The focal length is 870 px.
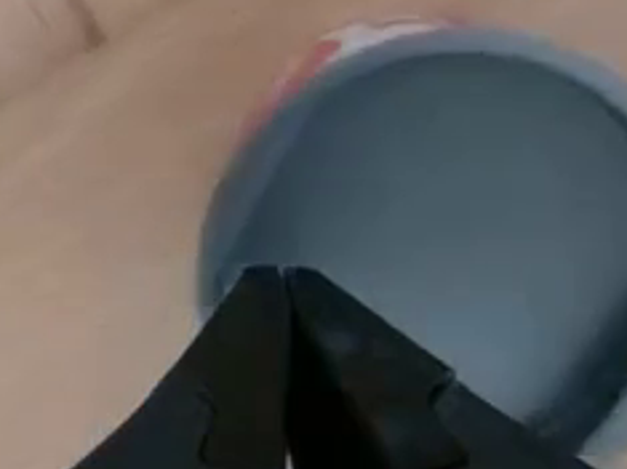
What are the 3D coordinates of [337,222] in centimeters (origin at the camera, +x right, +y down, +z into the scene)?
(0.3, -0.2, 12.5)

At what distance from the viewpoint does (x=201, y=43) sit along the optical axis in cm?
13.8

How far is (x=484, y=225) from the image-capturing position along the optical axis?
127 mm

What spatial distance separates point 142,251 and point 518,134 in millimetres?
64

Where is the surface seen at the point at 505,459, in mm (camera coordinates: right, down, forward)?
(13, 16, 65)

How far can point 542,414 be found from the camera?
0.136 metres

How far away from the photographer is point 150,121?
0.141 m

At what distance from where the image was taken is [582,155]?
0.413 ft

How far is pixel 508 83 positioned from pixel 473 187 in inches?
0.60

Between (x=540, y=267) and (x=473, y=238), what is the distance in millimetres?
11

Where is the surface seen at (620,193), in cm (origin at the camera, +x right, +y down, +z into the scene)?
(4.3, -0.6, 12.9)

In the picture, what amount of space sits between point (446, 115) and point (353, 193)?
0.017 m

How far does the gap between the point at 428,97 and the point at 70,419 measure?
88mm

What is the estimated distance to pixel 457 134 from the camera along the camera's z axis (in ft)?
0.400

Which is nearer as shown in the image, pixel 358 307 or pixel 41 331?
pixel 358 307

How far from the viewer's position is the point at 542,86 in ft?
0.401

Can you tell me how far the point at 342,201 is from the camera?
0.406 feet

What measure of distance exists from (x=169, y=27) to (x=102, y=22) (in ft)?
0.151

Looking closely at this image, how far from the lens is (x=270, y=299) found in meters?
0.095
